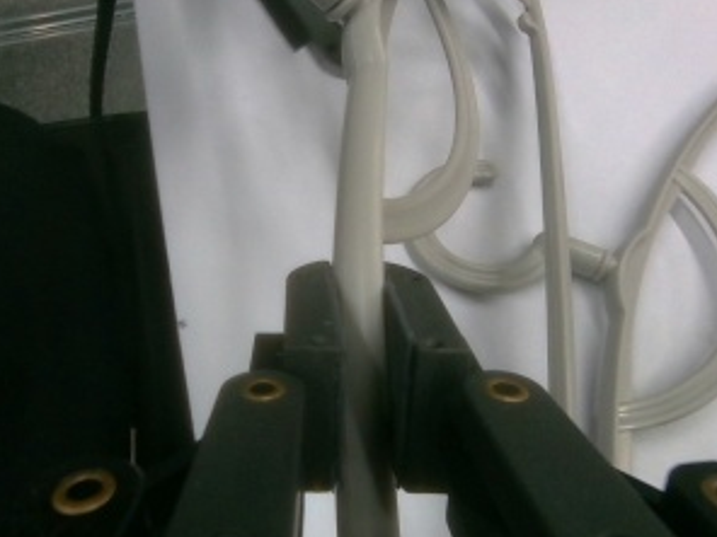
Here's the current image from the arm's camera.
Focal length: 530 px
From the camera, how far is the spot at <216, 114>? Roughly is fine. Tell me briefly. Maybe 24 cm.
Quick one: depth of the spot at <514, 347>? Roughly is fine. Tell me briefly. Estimated at 21 cm.
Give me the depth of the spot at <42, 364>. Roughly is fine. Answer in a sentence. I'd estimate 19 cm.
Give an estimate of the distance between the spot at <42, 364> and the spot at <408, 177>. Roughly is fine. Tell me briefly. About 17 cm, straight-line.
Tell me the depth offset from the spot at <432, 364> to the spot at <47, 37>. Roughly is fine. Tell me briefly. By about 98 cm.
